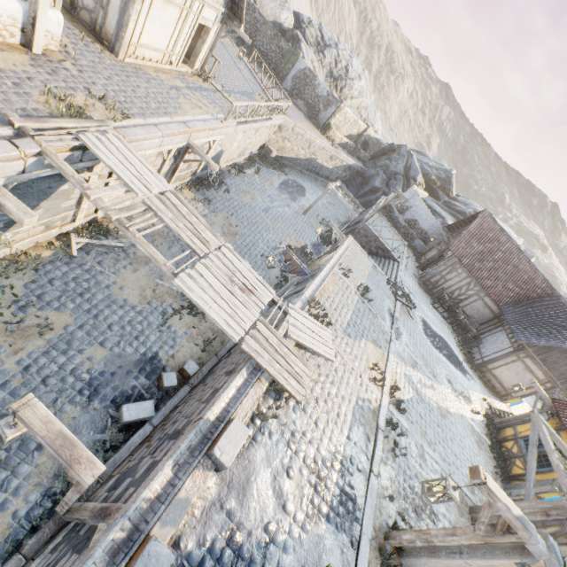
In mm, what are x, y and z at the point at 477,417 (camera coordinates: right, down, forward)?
(9539, 6584, 13906)

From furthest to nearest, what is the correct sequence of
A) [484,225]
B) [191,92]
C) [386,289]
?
[484,225] > [386,289] > [191,92]

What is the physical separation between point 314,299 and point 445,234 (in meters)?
20.5

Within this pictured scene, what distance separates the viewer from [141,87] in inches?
417

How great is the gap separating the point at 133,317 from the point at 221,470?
5.93m

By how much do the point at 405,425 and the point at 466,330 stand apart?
14.0 meters

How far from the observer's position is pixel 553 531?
24.3ft

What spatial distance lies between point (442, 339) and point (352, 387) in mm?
11140

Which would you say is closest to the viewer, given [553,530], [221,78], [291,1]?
[553,530]

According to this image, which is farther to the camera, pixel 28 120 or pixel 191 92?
pixel 191 92

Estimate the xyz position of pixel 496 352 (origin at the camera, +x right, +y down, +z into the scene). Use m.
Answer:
(13.15, 4.24, 17.50)

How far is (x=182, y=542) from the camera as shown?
4129 millimetres

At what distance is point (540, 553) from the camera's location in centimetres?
477

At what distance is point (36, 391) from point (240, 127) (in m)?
14.1

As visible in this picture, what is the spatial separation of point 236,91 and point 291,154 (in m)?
8.51

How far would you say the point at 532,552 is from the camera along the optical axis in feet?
15.9

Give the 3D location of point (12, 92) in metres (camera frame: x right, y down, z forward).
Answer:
(-6.34, -4.47, 6.64)

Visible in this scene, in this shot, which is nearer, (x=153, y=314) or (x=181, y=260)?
(x=153, y=314)

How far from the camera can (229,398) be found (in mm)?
5875

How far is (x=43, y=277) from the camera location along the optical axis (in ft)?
26.0

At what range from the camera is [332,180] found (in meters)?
32.0

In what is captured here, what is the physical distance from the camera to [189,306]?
1038 cm
